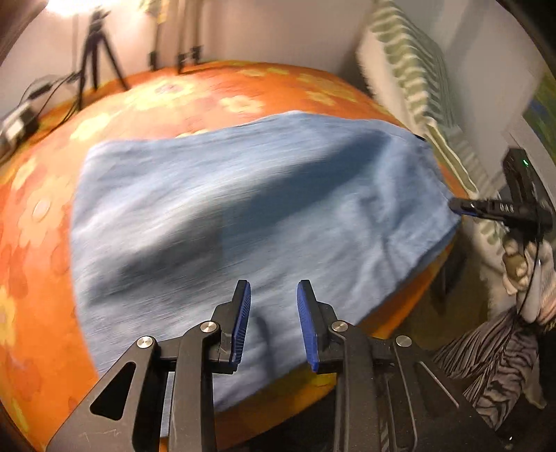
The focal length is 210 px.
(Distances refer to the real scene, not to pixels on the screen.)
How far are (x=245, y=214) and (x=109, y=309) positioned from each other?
0.12m

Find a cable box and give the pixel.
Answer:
(17, 122)

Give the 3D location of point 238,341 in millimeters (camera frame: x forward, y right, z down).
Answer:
(75, -14, 42)

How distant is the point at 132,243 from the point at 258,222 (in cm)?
9.7

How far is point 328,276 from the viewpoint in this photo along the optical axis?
16.2cm

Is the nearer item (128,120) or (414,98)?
(128,120)

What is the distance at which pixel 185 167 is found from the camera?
179 mm

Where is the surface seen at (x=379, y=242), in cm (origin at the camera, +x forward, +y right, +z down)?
(19.6, 10.4, 1.1)

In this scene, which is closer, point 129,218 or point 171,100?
point 129,218

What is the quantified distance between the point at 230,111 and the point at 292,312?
0.30m

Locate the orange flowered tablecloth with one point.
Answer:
[174, 94]

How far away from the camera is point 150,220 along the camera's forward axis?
0.455 feet

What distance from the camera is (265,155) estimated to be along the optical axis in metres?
0.20

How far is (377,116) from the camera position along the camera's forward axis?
1.515 feet

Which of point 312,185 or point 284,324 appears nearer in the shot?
point 284,324

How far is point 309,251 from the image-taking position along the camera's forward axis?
170 mm

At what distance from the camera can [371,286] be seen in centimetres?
16.7

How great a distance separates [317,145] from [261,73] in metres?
0.36

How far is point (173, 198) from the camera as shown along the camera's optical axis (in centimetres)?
15.4
